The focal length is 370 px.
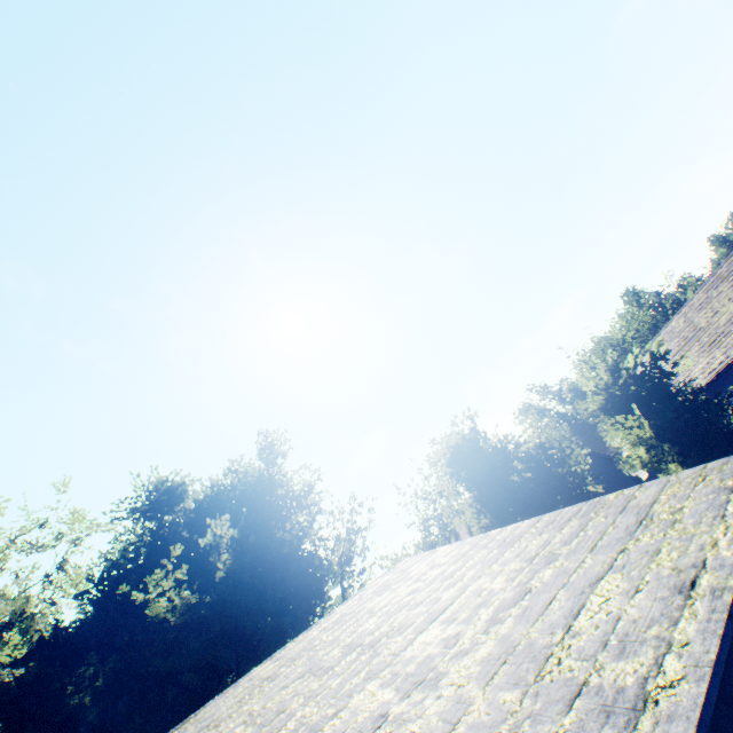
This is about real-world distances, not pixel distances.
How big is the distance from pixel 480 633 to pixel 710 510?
230cm

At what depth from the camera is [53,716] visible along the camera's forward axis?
976 inches

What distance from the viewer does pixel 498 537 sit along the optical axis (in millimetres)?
6172

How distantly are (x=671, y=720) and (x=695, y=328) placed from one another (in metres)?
32.4

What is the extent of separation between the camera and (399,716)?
2.85 metres

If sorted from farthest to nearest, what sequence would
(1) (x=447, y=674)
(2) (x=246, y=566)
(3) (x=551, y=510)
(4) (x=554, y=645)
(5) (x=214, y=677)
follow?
(5) (x=214, y=677) > (2) (x=246, y=566) > (3) (x=551, y=510) > (1) (x=447, y=674) > (4) (x=554, y=645)

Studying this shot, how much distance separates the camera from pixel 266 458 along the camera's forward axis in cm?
4906

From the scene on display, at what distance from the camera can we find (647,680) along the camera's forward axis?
1.91 m

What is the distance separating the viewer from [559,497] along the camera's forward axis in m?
12.6

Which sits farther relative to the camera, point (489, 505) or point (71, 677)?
point (71, 677)

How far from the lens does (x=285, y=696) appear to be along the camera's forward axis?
15.1 ft

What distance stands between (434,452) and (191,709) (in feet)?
92.0

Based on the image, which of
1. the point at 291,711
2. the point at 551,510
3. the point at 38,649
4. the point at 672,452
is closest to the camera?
the point at 291,711

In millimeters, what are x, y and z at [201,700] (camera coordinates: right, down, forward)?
(-16849, 33989, 37312)

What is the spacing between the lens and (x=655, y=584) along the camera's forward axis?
263 cm

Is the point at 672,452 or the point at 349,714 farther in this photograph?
the point at 672,452

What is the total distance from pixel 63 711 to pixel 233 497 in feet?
88.6

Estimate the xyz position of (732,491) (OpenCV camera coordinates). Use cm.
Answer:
(328, 112, 329)

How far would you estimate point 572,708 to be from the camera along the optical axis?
79.1 inches

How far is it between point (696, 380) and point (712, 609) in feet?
95.9

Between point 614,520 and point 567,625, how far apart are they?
1.91 meters

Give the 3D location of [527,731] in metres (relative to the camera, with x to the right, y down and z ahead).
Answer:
(0.89, 2.02, 2.03)

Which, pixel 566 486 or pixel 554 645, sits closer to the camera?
pixel 554 645
